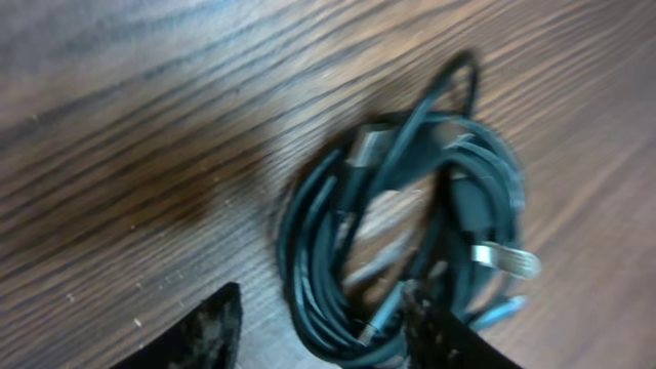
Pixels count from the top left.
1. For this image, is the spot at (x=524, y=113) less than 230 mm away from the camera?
yes
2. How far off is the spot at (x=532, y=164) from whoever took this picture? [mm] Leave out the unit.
166
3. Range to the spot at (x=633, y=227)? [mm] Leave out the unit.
205
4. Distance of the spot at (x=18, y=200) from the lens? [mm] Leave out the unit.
100
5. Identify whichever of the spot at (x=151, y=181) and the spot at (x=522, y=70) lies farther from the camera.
spot at (x=522, y=70)
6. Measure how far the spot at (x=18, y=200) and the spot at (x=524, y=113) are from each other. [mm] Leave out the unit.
199
